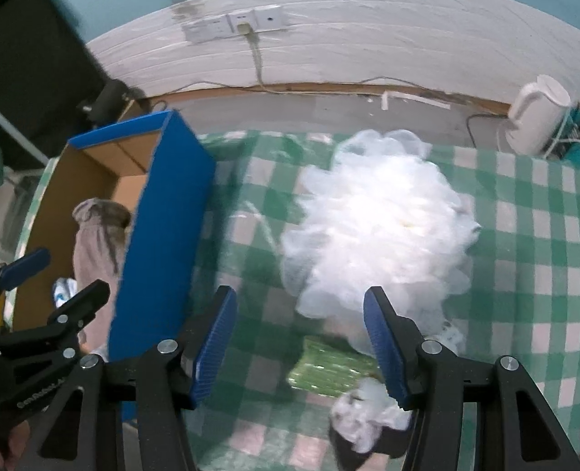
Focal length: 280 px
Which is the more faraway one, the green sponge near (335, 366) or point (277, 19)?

Point (277, 19) is further.

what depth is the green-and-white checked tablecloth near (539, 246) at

Close to 23.7 cm.

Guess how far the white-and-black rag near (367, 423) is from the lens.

17.4 cm from the camera.

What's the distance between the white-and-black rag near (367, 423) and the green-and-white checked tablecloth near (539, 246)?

Estimated: 27.9 cm.

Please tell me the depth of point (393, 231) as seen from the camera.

Looks like 17.2 cm.

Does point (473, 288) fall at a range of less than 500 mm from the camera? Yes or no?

Yes.

